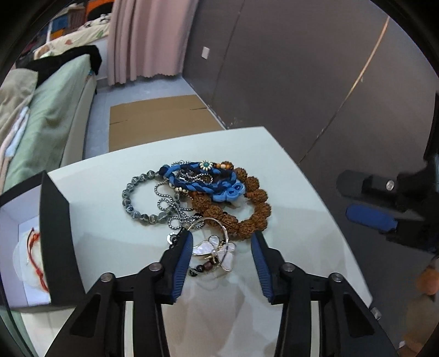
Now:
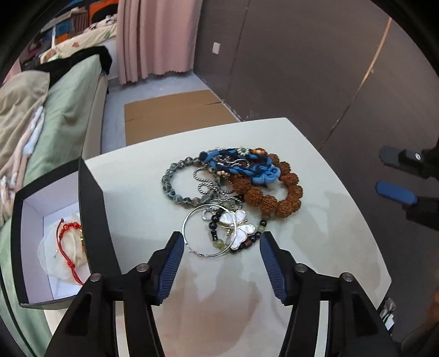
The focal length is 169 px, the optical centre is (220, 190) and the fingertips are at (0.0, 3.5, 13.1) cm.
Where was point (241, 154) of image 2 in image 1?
[204, 169]
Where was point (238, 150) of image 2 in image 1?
[200, 164]
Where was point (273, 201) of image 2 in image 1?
[233, 222]
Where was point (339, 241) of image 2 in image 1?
[308, 260]
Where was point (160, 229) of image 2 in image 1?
[118, 245]
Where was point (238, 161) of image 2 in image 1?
[200, 176]
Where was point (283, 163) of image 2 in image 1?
[251, 178]
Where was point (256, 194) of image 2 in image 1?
[214, 214]
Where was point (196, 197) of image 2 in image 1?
[153, 215]
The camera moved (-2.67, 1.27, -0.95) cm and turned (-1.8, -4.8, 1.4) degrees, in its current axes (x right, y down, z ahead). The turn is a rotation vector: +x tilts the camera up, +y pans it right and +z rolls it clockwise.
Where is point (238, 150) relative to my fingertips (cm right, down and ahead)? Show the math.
Match in image 1: (200, 164)
Lens distortion: small
Without the rotation = (200, 164) rotated by (1.8, 4.8, -1.4) degrees = (213, 159)
Disparity in x = 213 - 238 = -25 px
Pixels from centre = 213 - 220 = -7 px
Depth = (focal length × move right - pixels from centre × move ahead) / disparity = (169 × (-2.67) - (-7) × (-0.95)) / (-25) = (-451.23 - 6.65) / (-25) = -457.88 / (-25) = 18.3 cm
Right of the camera ≈ 1.9 cm
Down from the camera ≈ -4.5 cm
From the fingertips = (right, down, depth) - fingertips = (1.9, -4.5, 18.3) - (0.0, 3.5, 13.1) = (1.9, -8.0, 5.2) cm
Between the fingers? no
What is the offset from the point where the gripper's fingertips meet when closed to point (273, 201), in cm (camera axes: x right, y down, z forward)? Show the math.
Match in image 1: (233, 222)
Lens distortion: too large to triangulate
Depth by eye ≈ 15.9 cm
Right of the camera ≈ 5.2 cm
Down from the camera ≈ 1.1 cm
From the fingertips = (right, down, depth) - fingertips = (5.2, 1.1, 15.9) - (0.0, 3.5, 13.1) = (5.2, -2.4, 2.8) cm
Between the fingers? no
